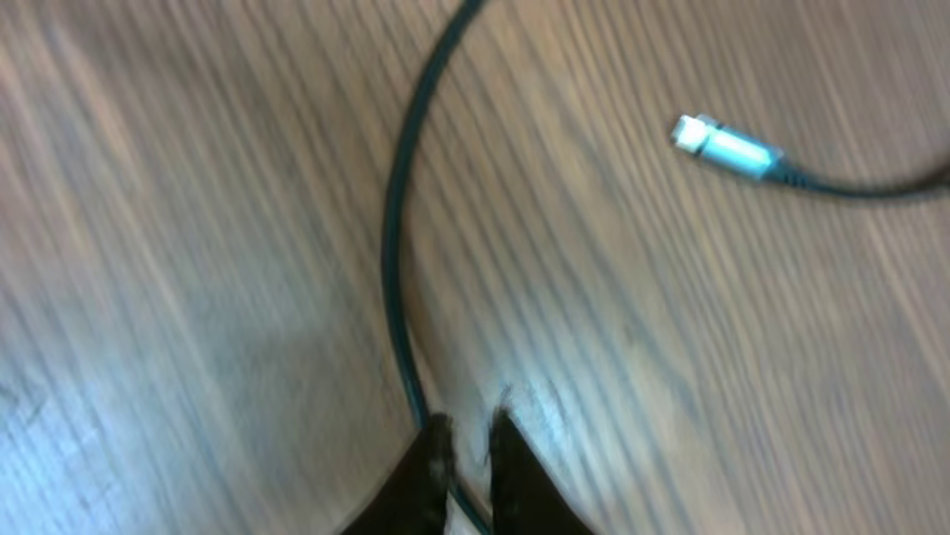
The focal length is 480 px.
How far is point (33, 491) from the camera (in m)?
0.118
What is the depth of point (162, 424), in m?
0.123
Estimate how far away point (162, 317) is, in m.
0.123
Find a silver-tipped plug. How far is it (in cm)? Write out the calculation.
Pixel: (720, 146)
Endpoints: (676, 125), (771, 168)
Size in pixels = sqrt((771 - 676)^2 + (168 - 125)^2) = 104 px
Actual size ≈ 3.4 cm
Distance from the camera = focal length * actual size / size in pixels = 480 * 3.4 / 104 = 15.7 cm
